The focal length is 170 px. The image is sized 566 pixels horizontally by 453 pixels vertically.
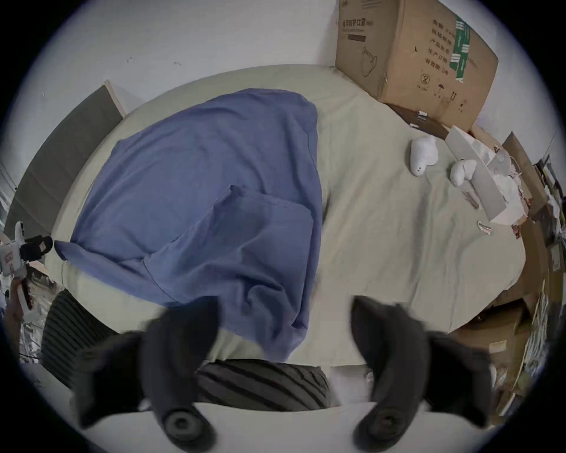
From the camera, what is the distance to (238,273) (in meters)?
0.165

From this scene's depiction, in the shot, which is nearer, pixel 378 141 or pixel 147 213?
pixel 147 213

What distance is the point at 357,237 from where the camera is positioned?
0.182 meters

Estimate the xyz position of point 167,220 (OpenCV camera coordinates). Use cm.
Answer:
(-16.3, -0.9, 20.1)

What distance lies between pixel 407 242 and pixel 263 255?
0.589 ft

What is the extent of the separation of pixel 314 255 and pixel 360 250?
5.4 centimetres

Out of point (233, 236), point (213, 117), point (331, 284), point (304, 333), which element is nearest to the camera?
point (304, 333)

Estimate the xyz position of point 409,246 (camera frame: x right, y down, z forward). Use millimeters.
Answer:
(161, 24, 172)

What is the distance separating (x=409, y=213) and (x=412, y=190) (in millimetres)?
51

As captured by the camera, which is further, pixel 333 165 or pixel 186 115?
pixel 186 115

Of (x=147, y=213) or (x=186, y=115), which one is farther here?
(x=186, y=115)

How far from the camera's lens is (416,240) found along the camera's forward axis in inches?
6.86

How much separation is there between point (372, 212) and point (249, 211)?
0.507 feet

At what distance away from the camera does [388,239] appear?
7.02 inches

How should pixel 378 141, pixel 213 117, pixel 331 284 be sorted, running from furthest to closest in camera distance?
pixel 213 117 > pixel 378 141 > pixel 331 284

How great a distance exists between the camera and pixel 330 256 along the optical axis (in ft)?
0.570

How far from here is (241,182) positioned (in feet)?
0.735

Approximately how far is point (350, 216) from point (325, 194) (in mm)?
43

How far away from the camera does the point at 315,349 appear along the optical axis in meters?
0.134

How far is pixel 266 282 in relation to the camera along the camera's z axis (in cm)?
16.2

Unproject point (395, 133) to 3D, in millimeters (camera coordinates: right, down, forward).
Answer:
(254, -210, 282)

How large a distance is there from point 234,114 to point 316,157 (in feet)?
0.694

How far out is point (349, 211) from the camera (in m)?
0.197
